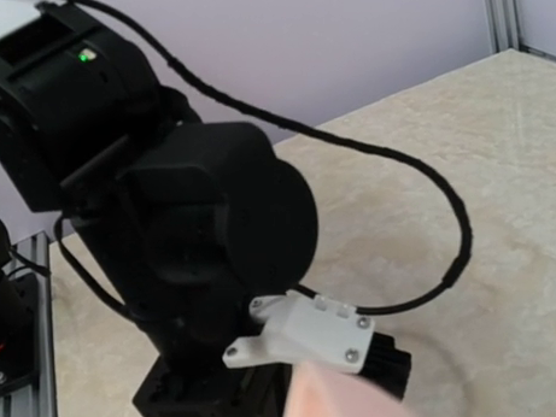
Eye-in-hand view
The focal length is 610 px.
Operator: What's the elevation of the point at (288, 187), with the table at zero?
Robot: 21 centimetres
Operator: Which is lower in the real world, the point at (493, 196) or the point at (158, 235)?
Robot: the point at (493, 196)
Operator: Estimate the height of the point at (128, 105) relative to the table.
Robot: 25 centimetres
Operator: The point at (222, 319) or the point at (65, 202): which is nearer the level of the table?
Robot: the point at (222, 319)
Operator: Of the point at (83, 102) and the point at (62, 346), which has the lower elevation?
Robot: the point at (62, 346)
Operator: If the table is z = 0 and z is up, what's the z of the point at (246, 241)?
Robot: 20 centimetres
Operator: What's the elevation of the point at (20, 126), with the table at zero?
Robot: 26 centimetres
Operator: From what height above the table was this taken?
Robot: 32 centimetres
